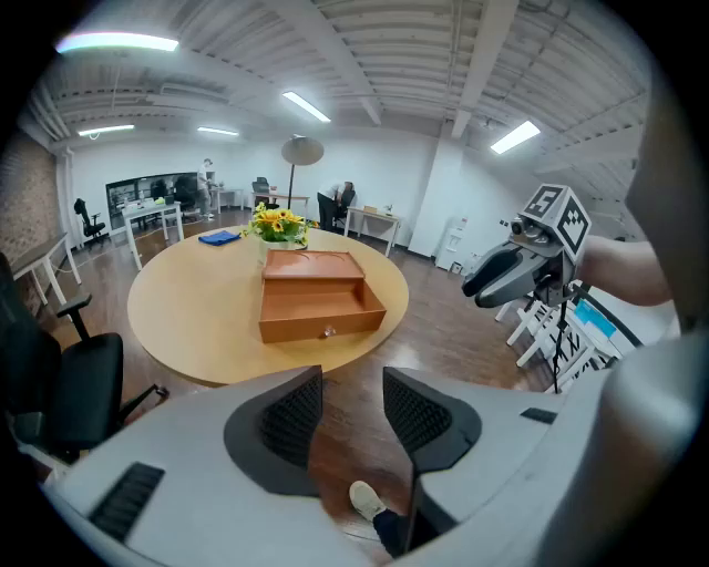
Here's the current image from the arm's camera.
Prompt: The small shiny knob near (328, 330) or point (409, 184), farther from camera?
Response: Point (409, 184).

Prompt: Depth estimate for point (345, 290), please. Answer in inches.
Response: Approx. 15.8 in.

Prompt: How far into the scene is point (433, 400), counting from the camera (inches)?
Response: Approx. 2.5 in.

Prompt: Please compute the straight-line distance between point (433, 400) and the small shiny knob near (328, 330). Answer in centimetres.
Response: Approx. 24.2 cm.

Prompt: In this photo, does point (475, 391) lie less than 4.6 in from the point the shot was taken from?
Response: Yes.

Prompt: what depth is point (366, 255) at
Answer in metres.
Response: Approx. 0.728 m.

